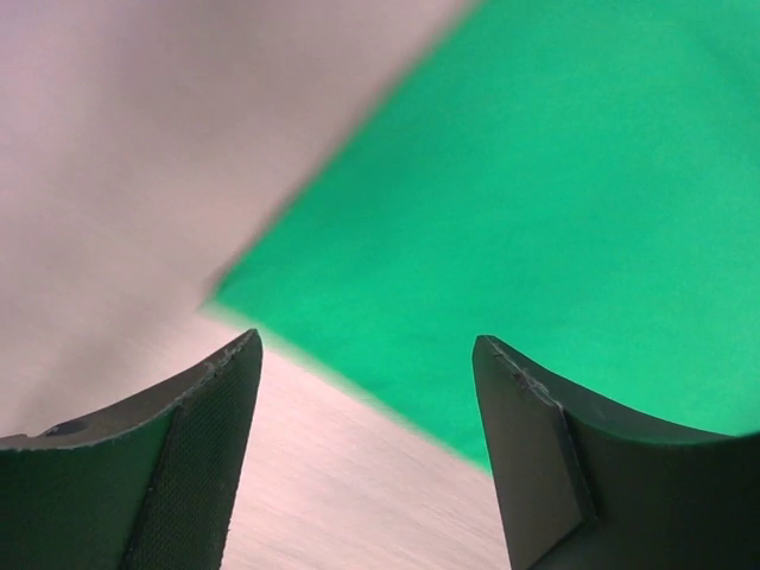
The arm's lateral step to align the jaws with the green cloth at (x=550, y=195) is 93 millimeters right.
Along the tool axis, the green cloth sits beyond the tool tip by 111 millimeters.
